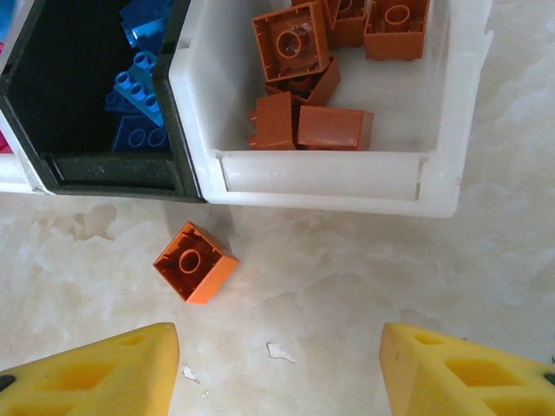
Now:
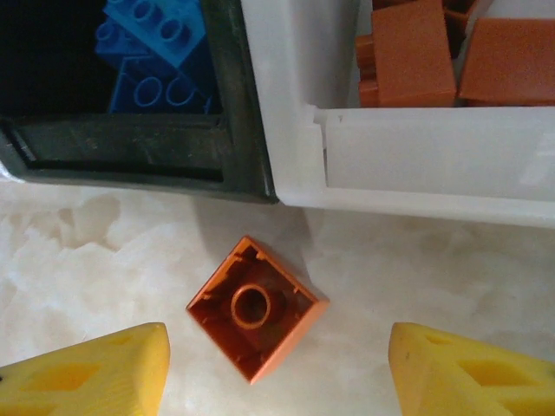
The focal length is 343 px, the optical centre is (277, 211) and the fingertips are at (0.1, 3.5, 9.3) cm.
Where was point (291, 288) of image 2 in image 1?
[211, 249]
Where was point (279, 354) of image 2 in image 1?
[203, 286]
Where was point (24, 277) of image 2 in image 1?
[48, 261]
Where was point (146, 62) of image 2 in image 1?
[137, 119]
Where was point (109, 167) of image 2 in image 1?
[111, 183]
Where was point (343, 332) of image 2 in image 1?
[248, 280]
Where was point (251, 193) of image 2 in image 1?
[190, 197]
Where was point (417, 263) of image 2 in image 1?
[291, 238]
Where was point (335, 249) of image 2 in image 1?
[247, 231]
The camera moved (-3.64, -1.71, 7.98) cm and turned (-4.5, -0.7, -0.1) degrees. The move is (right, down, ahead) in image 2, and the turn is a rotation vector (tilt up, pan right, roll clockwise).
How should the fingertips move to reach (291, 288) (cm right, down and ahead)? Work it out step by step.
Same point in image 1: (211, 249)
Lens distortion: small
Corrected for the turn = (211, 249) rotated by (4.5, 0.7, 0.1) degrees = (216, 222)
Shift in x = 216 - 291 = -75 px
Pixels from centre = 216 - 277 = -61 px
Depth = (focal length * move right - pixels from centre * move ahead) / shift = (343 * (-3.64) - (-61) * 7.98) / (-75) = (-1248.52 - (-486.78)) / (-75) = -761.74 / (-75) = 10.2 cm
Right of the camera = (x - centre x) * depth / focal length = (291 - 277) * 10.2 / 343 = 0.4 cm
Down from the camera = (y - centre y) * depth / focal length = (288 - 211) * 10.2 / 343 = 2.3 cm
From the fingertips = (right, down, depth) - fingertips = (0.4, 2.3, 10.2) - (0.1, 3.5, 9.3) = (0.3, -1.2, 0.9) cm
Is that point where the fingertips would close? maybe
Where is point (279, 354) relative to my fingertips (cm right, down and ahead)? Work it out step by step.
Same point in image 1: (203, 286)
Lens distortion: small
Corrected for the turn = (203, 286) rotated by (4.5, 0.7, 0.1) degrees = (208, 258)
Shift in y = 258 - 354 = -96 px
Pixels from centre = 258 - 211 = 47 px
Depth = (focal length * move down - pixels from centre * move ahead) / shift = (343 * (-1.71) - 47 * 7.98) / (-96) = (-586.53 - 375.06) / (-96) = -961.59 / (-96) = 10.0 cm
Right of the camera = (x - centre x) * depth / focal length = (279 - 277) * 10.0 / 343 = 0.1 cm
Down from the camera = (y - centre y) * depth / focal length = (354 - 211) * 10.0 / 343 = 4.2 cm
From the fingertips = (right, down, depth) - fingertips = (0.1, 4.2, 10.0) - (0.1, 3.5, 9.3) = (0.0, 0.7, 0.7) cm
Is that point where the fingertips would close? yes
